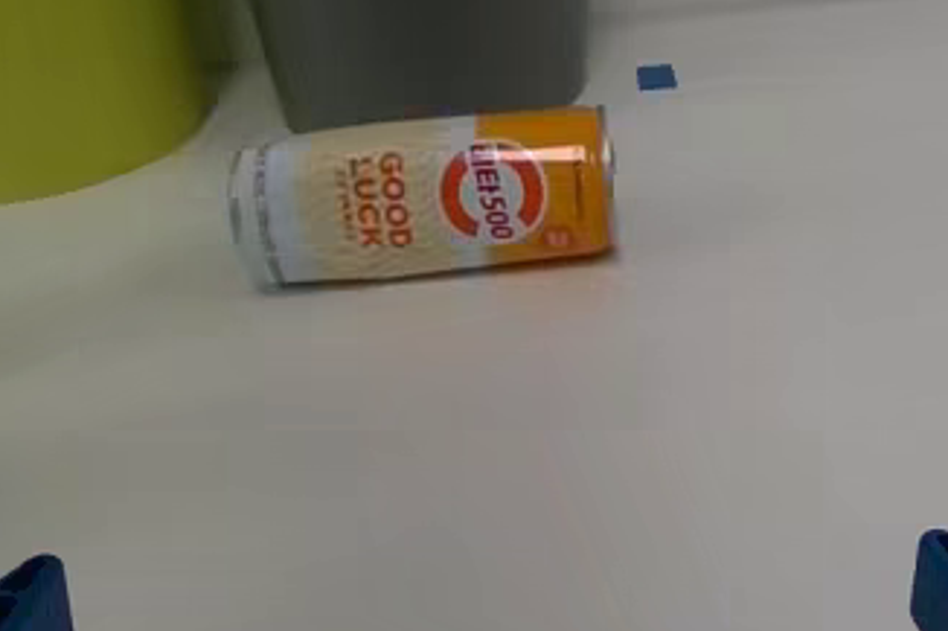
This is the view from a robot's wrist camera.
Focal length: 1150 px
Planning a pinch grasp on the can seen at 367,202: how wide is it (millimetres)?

approximately 52 millimetres

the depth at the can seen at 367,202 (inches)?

approximately 15 inches

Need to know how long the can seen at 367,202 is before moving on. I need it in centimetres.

approximately 13 centimetres

